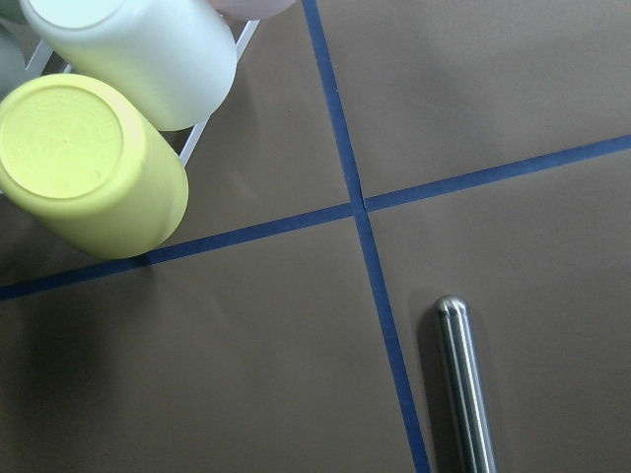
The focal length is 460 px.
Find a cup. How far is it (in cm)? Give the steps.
Pixel: (86, 165)
Opposite edges: (44, 224), (133, 105)
Span in pixels = √((133 − 44)² + (224 − 105)²) = 149 px
Real span ≈ 5.6 cm
Distance from the camera = focal length × real span ÷ span in pixels = 460 × 5.6 ÷ 149 = 17.3 cm
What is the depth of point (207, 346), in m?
0.323
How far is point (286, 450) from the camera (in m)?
0.319
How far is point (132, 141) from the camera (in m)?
0.174
